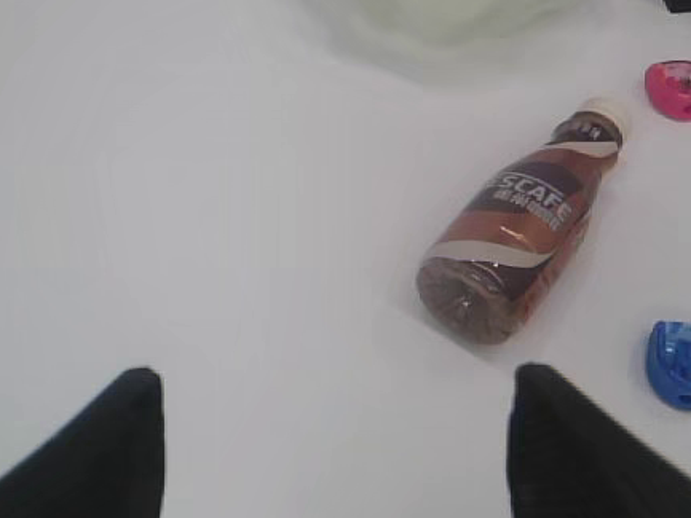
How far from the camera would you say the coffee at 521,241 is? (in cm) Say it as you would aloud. thirty-seven centimetres
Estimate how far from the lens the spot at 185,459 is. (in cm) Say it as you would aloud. thirty-seven centimetres
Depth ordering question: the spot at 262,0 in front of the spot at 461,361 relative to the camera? no
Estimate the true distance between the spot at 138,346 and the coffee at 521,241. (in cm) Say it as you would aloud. twenty centimetres
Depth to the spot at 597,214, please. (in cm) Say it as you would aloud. forty-five centimetres
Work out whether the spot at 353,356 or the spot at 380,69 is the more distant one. the spot at 380,69
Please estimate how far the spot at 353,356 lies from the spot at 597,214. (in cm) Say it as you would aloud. seventeen centimetres
